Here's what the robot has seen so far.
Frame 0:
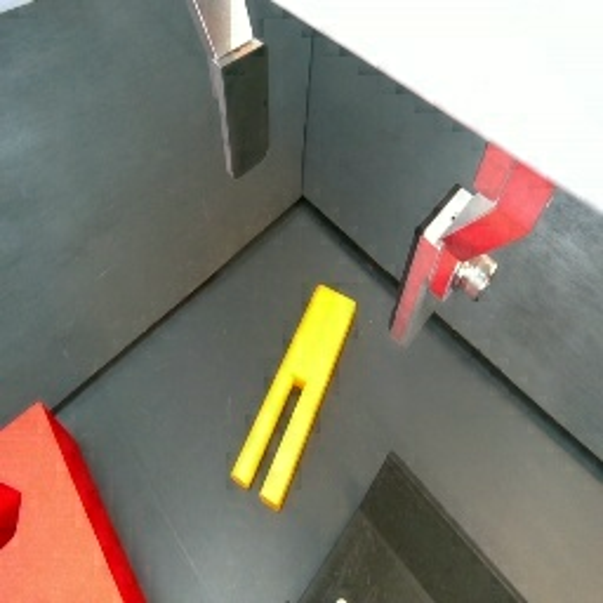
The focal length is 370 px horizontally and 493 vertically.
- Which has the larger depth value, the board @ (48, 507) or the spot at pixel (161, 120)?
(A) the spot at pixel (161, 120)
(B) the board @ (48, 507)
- A
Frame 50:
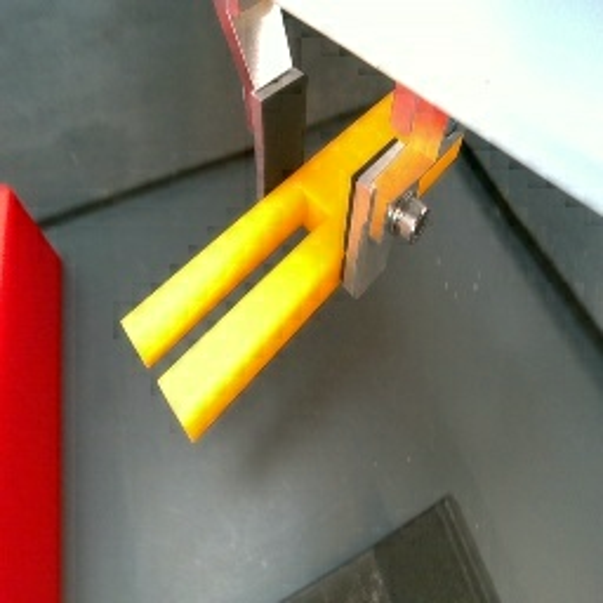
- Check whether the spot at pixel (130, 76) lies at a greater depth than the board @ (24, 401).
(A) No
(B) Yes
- B
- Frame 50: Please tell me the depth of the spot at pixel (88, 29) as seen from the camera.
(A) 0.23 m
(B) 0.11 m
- A
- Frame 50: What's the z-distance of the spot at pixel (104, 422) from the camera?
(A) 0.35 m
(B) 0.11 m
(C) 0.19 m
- C
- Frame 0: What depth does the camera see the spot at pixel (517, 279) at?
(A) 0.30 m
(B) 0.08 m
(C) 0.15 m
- A
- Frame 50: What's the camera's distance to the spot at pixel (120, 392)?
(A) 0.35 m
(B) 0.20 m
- B
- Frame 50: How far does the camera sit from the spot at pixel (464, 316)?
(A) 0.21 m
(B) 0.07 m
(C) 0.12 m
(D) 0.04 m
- A
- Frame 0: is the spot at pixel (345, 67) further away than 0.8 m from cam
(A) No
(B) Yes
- A
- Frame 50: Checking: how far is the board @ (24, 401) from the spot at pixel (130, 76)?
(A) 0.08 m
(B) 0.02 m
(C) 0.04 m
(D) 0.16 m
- D
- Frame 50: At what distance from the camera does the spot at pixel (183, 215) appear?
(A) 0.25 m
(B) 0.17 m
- A
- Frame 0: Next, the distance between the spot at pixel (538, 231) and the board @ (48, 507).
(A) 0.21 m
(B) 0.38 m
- B
